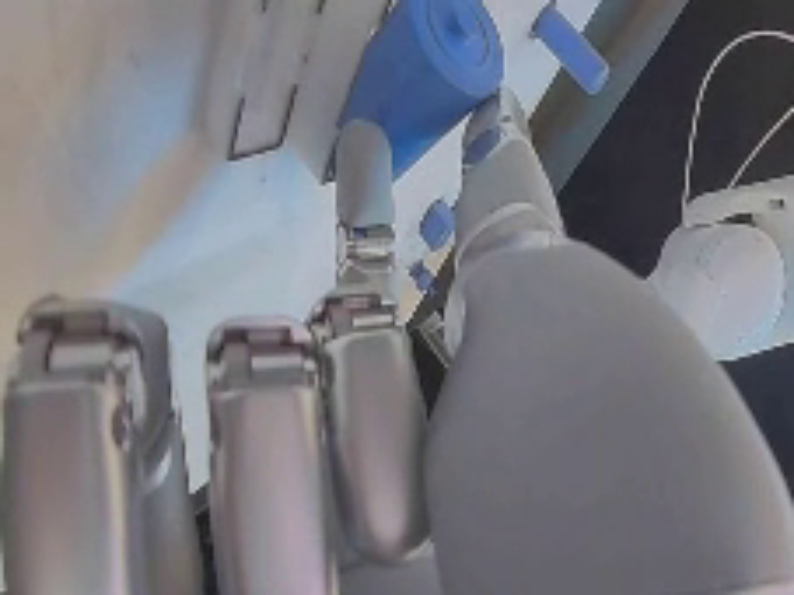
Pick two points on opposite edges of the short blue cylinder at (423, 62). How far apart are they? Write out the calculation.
Actual size ≈ 4.2 cm
Edge pixels: (365, 118), (483, 7)
Size in pixels = √((483 - 365)² + (118 - 7)²) = 162 px
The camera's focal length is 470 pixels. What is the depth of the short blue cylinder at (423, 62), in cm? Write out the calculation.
Depth = focal length · actual size / size in pixels = 470 · 4.2 / 162 = 12.2 cm
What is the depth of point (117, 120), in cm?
9.4
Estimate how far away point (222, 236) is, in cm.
15.8
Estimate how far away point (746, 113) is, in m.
0.63
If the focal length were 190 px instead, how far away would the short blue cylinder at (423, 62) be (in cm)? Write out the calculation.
Depth = focal length · actual size / size in pixels = 190 · 4.2 / 162 = 4.9 cm
